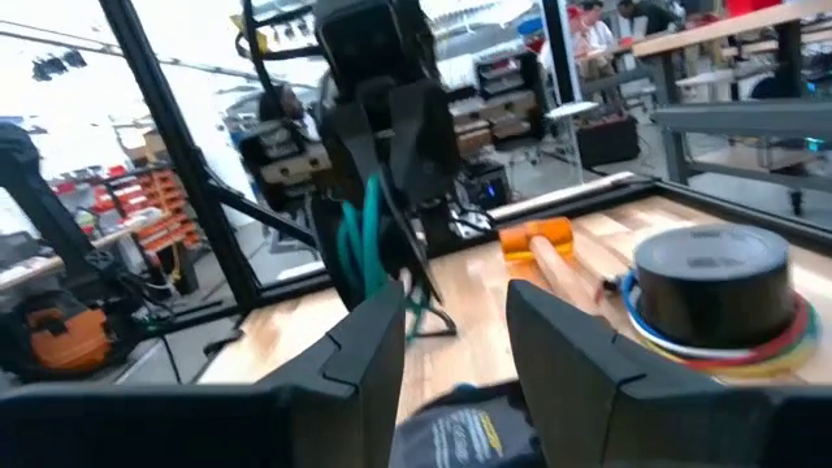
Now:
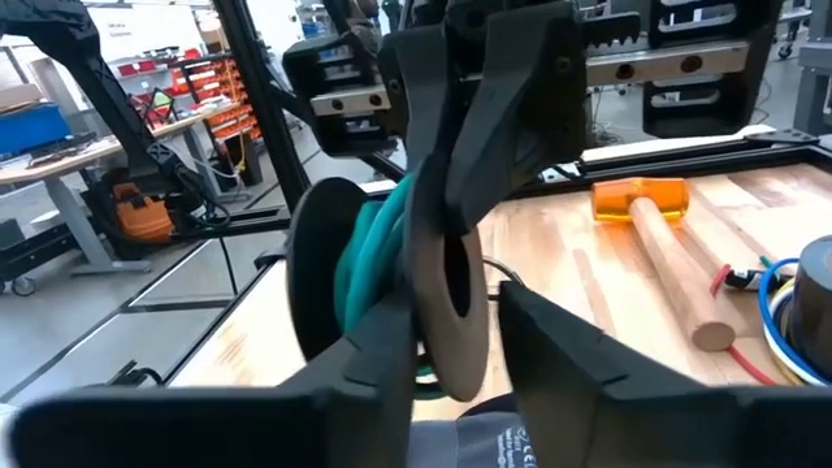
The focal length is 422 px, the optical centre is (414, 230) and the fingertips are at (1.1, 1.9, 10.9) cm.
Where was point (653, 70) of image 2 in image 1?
[489, 113]
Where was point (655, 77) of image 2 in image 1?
[491, 116]
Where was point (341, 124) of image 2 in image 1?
[283, 191]
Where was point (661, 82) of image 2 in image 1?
[494, 119]
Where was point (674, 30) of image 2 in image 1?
[495, 91]
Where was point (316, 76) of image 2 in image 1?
[262, 153]
